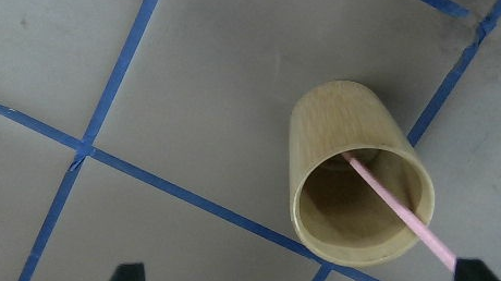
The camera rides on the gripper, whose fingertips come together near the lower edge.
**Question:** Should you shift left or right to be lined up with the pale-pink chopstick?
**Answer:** right

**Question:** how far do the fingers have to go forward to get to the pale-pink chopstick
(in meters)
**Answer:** 0.138 m

